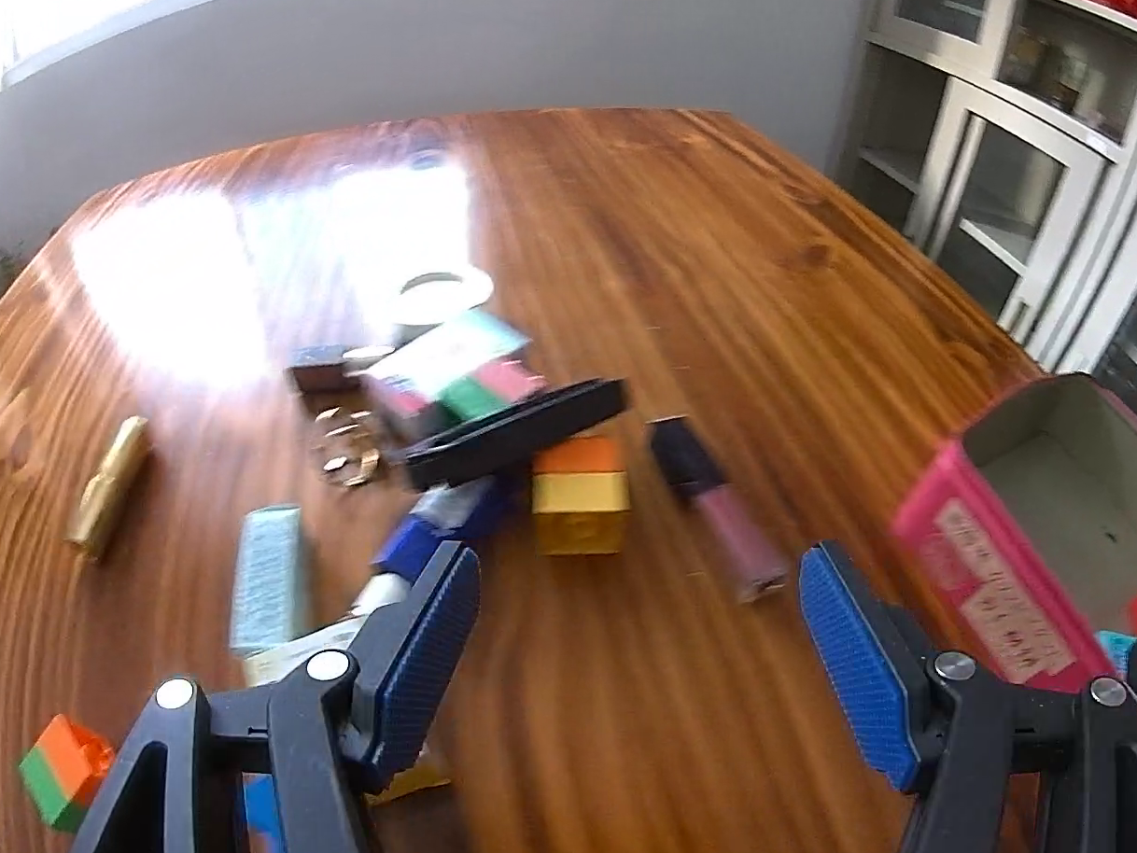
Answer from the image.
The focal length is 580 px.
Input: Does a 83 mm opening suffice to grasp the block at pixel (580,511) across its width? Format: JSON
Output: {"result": true}
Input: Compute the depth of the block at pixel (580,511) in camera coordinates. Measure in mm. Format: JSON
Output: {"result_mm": 216}
